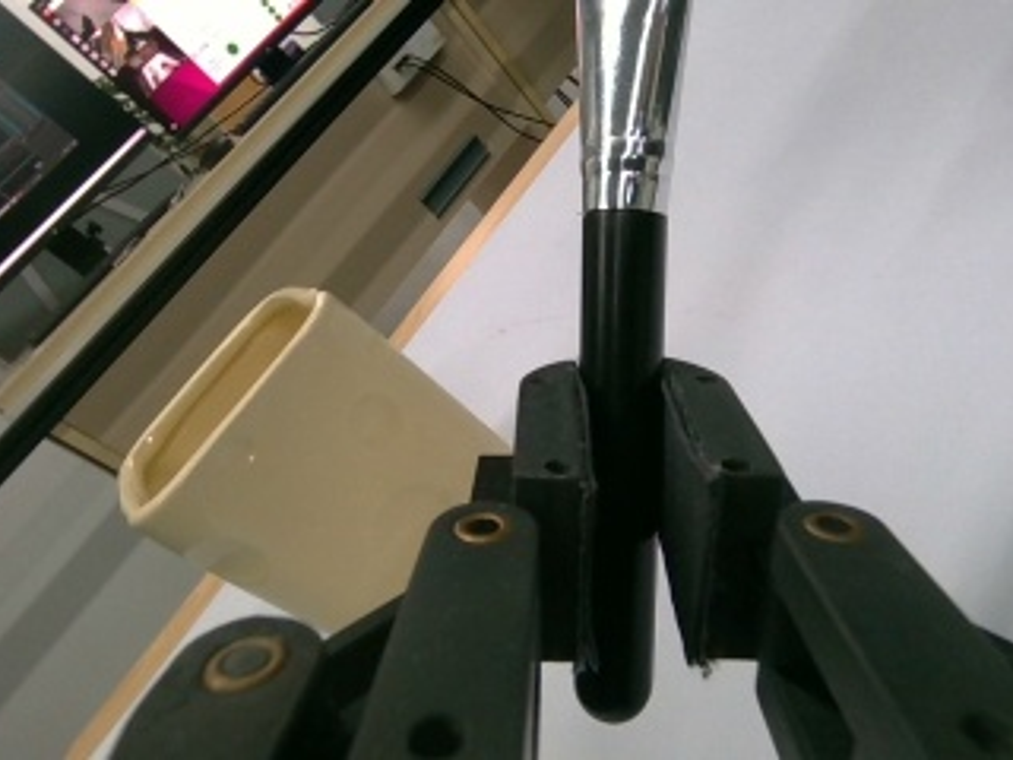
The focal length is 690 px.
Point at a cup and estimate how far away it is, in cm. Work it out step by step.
Location: (292, 460)
Opposite edges: (223, 573), (397, 356)
Span in the image = sqrt((397 - 223)^2 + (573 - 356)^2) = 278 px
True span ≈ 7.7 cm
Depth = focal length * true span / span in the image = 690 * 7.7 / 278 = 19.1 cm
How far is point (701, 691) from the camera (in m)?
0.169
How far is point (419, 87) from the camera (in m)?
1.516
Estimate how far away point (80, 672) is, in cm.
125.1
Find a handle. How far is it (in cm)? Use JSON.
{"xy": [622, 299], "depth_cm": 9.1}
